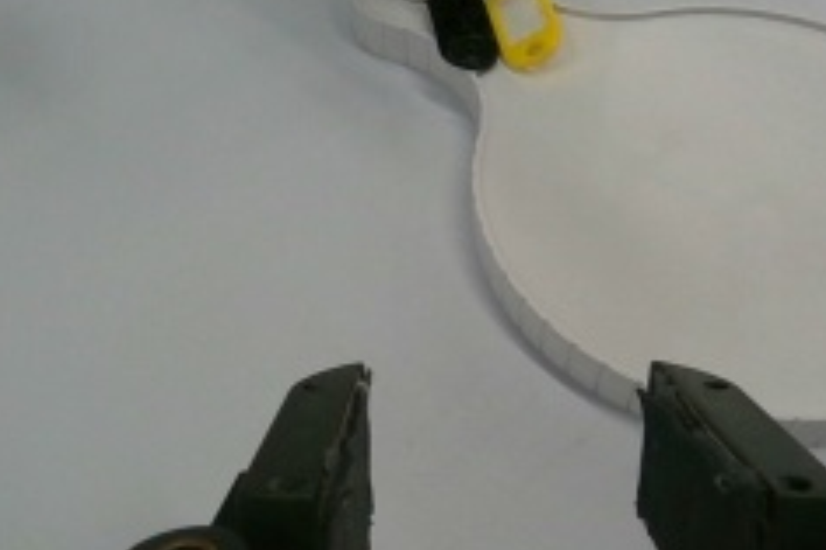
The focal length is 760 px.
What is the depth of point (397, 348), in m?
0.22
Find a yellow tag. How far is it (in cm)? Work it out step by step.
Position in the image: (519, 1)
Edge pixels: (493, 30), (553, 11)
Apparent size = √((553 - 493)² + (30 - 11)²) = 63 px
True size ≈ 2.2 cm
Depth = focal length · true size / apparent size = 760 · 2.2 / 63 = 26.5 cm
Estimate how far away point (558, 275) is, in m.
0.22
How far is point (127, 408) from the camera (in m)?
0.22
